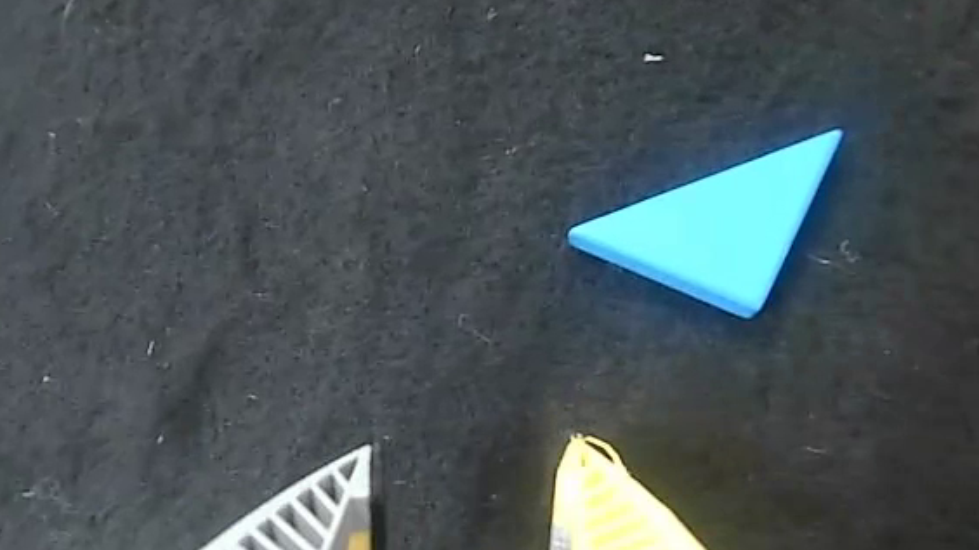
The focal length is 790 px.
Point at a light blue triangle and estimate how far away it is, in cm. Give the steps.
Pixel: (712, 226)
Opposite edges: (702, 179), (754, 317)
Span in the image = √((754 - 702)² + (317 - 179)²) = 147 px
True span ≈ 2.5 cm
Depth = focal length · true span / span in the image = 790 · 2.5 / 147 = 13.4 cm
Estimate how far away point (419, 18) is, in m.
0.159
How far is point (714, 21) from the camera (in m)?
0.145
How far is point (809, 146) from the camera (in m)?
0.132
